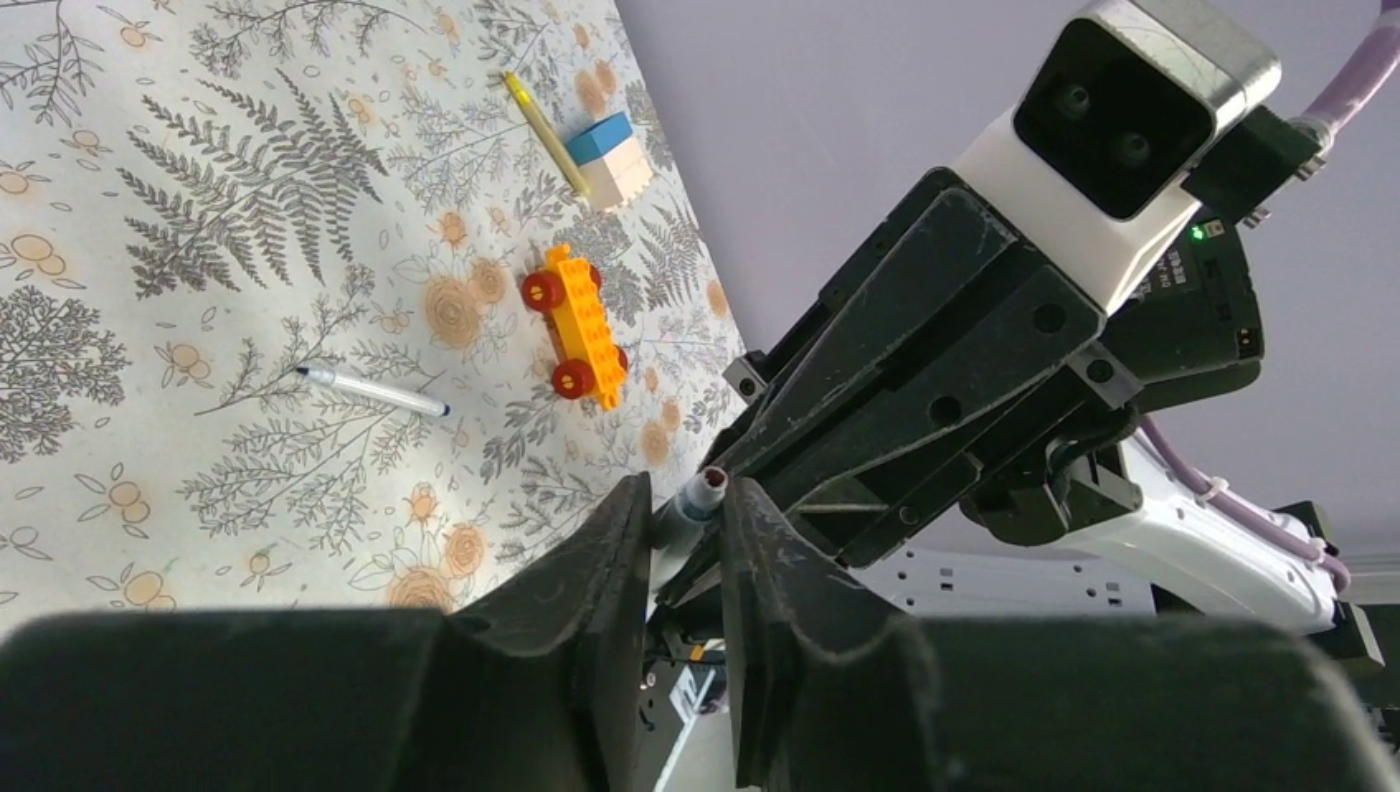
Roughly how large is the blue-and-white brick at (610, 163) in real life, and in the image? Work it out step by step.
Physical size ≈ 6.3 cm
Endpoints: (593, 125), (627, 200)
Size in pixels = sqrt((627 - 593)^2 + (200 - 125)^2) = 82 px
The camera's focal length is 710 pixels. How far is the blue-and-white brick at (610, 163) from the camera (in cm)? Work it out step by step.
Depth = focal length * physical size / size in pixels = 710 * 6.3 / 82 = 54.5 cm
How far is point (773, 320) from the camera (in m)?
0.798
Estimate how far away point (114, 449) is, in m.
0.269
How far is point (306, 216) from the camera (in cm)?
35.7
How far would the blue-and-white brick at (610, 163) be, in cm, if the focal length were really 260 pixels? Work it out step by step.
Depth = focal length * physical size / size in pixels = 260 * 6.3 / 82 = 20.0 cm
